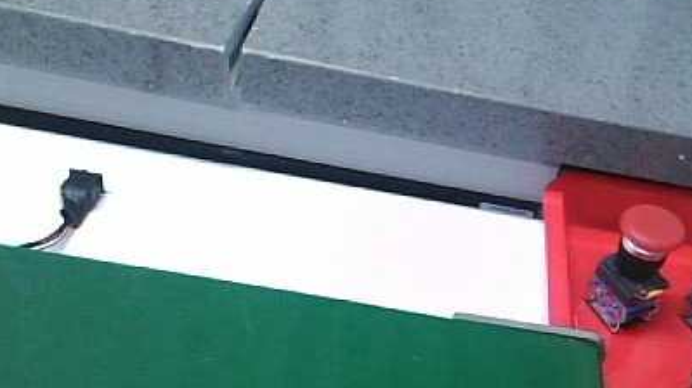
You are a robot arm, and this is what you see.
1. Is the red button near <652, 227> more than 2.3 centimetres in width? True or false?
True
